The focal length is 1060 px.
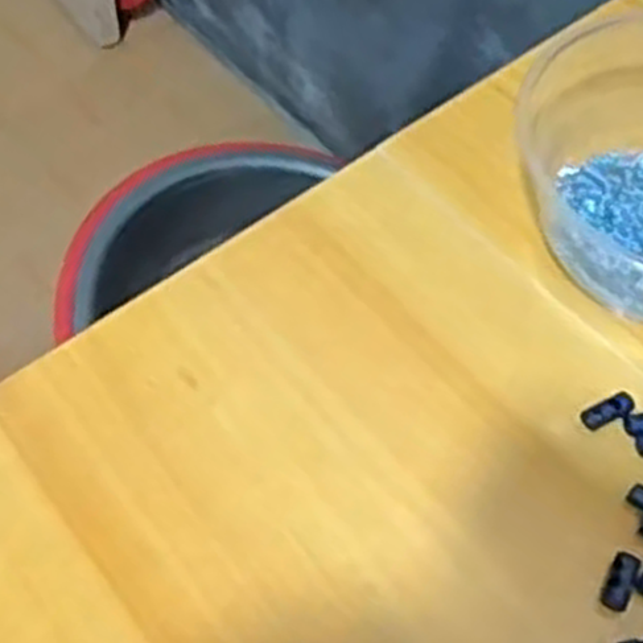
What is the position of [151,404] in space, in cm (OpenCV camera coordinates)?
(-6.4, 3.1, 39.3)

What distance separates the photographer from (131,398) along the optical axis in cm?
39.2

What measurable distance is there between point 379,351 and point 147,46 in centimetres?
87.7

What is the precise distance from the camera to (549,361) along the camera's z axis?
0.417m

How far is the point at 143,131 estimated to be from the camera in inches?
46.68

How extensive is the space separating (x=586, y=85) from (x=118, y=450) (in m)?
0.266

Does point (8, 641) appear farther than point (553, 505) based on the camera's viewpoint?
No

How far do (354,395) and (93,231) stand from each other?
1.522ft

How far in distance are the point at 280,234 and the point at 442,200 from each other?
0.238 ft

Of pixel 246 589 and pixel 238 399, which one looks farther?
pixel 238 399

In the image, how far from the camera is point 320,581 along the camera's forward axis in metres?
0.368

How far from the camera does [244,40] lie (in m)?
1.143

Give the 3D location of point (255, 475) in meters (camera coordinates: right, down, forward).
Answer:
(-0.025, 0.055, 0.388)

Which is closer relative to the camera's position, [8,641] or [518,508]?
[8,641]

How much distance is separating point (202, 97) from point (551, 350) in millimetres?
835

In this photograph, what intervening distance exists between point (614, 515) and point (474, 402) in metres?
0.060

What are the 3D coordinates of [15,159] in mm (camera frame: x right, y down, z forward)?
(-344, -182, 1143)

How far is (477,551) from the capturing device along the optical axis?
376mm

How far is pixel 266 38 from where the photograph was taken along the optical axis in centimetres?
110.3

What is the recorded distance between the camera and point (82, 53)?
1209 millimetres

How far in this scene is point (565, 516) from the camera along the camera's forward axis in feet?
1.256
